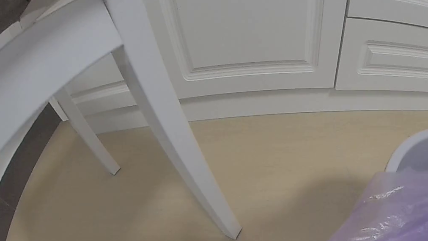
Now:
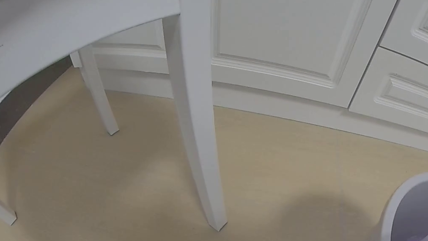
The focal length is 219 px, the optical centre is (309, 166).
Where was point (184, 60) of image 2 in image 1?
[143, 86]
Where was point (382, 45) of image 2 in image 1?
[350, 15]
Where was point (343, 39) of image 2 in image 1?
[309, 20]
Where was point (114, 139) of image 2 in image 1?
[118, 177]
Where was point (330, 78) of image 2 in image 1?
[308, 63]
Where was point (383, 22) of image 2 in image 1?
out of view
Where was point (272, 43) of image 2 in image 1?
[241, 44]
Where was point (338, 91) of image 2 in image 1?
[320, 72]
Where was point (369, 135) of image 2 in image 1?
[363, 109]
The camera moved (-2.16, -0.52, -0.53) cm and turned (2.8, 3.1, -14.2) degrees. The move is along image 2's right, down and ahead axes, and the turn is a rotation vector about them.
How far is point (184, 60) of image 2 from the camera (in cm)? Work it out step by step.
Same point in image 1: (143, 86)
Lens distortion: too large to triangulate
Depth by eye: about 13.1 cm
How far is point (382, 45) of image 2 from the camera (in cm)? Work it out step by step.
Same point in image 1: (350, 15)
Lens distortion: too large to triangulate
Depth by eye: about 40.9 cm
